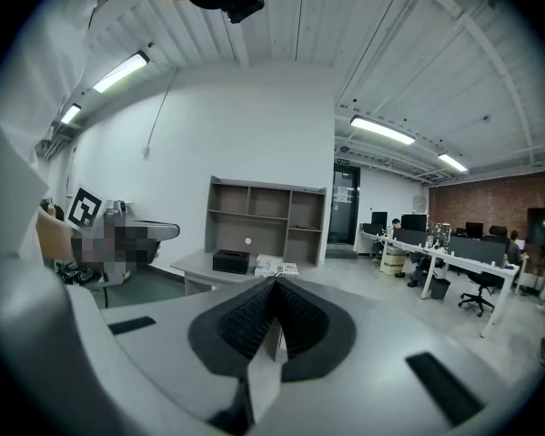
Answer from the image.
Input: Compute the depth of the surface at [363, 240] in camera coordinates.
Output: 3.82 meters
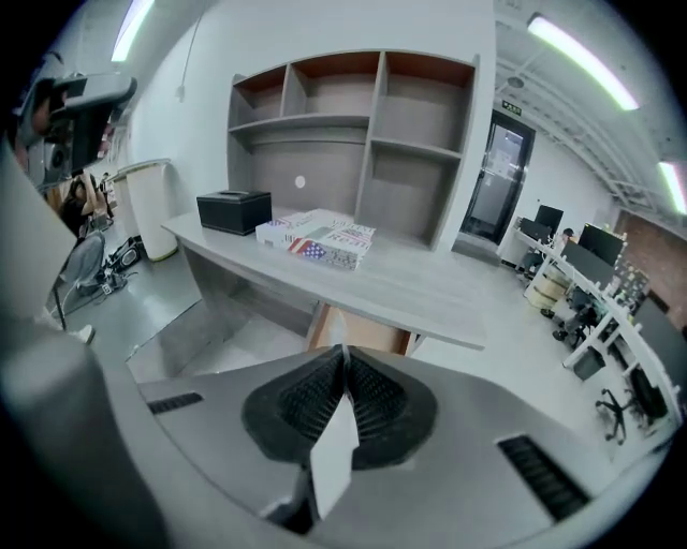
Input: Compute the depth of the surface at [410, 273] in camera coordinates.
Output: 0.33 meters
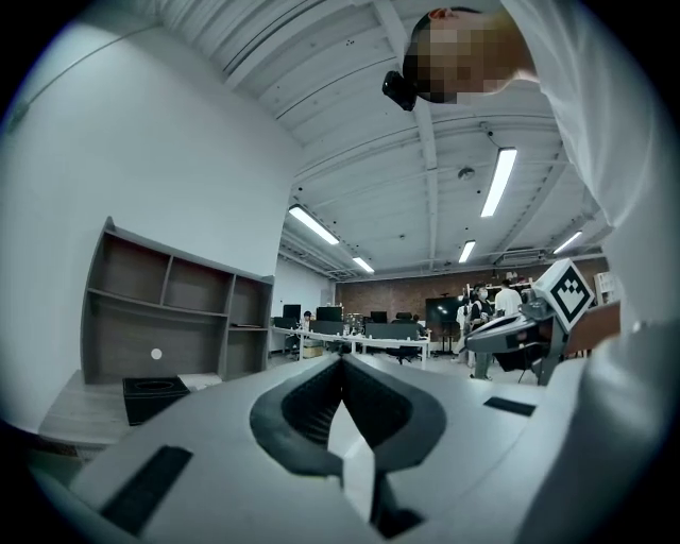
Input: Compute the depth of the surface at [286, 254] in camera coordinates.
Output: 4.43 meters
